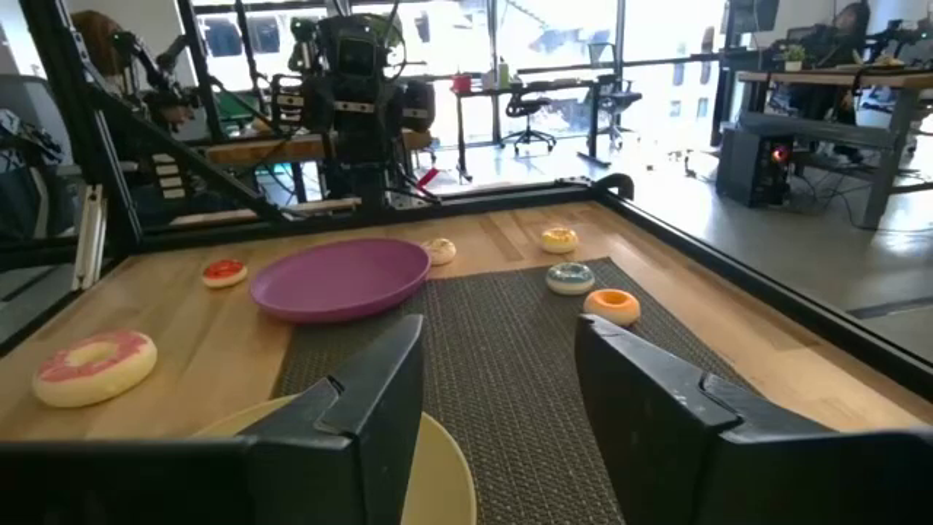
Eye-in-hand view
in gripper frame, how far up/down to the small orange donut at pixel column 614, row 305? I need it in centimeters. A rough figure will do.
down by 13
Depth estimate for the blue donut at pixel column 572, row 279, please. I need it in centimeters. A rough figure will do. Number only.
49
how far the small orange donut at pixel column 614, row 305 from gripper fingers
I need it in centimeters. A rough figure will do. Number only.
34
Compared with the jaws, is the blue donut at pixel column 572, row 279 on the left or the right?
right
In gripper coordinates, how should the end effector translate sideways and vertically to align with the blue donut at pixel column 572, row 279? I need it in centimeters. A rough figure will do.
right by 10; down by 13
